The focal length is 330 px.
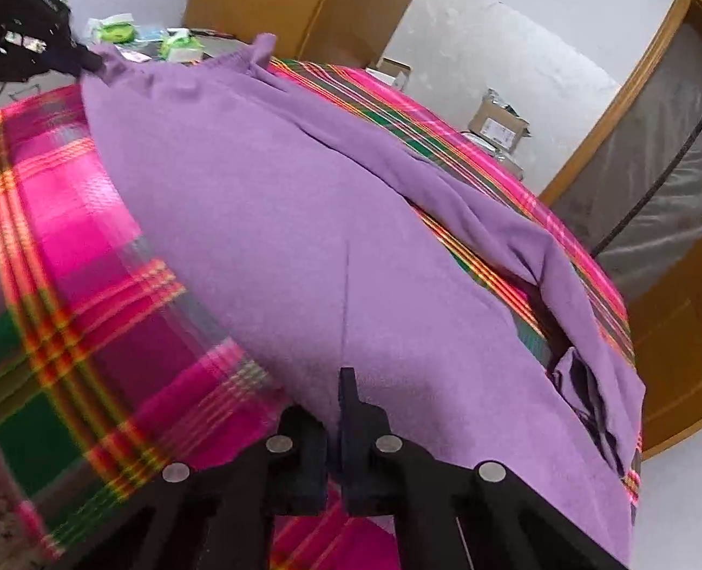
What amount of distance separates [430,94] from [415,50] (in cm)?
22.6

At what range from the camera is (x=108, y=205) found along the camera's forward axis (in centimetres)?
16.0

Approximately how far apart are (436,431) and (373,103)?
0.50 m

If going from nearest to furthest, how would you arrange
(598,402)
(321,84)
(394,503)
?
(394,503), (598,402), (321,84)

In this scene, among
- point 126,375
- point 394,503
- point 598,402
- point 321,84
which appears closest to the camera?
point 394,503

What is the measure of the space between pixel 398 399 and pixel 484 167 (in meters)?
0.51

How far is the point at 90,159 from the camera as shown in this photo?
0.568ft

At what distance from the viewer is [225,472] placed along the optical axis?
65 millimetres

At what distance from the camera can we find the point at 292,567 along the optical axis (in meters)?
0.09

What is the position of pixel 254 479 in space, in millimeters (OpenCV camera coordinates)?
(-21, 44, 63)

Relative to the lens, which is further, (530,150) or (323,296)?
(530,150)

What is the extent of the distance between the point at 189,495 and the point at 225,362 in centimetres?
8.9

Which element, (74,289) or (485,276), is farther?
(485,276)

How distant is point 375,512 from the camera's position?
2.64 inches

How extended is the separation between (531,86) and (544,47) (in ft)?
0.65

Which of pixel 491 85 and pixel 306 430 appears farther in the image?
pixel 491 85

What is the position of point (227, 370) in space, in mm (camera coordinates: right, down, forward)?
(-56, 39, 140)

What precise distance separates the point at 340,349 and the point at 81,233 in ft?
0.52

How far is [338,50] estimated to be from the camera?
40.65 inches

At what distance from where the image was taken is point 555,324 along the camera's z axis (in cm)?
29.4

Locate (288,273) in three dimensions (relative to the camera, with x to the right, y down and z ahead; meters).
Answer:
(-0.029, -0.005, 0.150)

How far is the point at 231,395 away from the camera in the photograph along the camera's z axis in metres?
0.14

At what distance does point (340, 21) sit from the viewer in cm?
89.7
